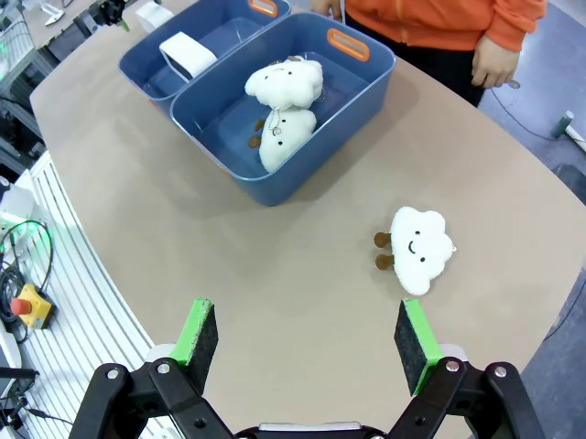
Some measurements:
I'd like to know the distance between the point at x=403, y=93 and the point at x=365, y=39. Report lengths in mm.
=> 112
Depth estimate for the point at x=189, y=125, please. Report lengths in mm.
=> 455
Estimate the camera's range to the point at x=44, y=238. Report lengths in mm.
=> 681
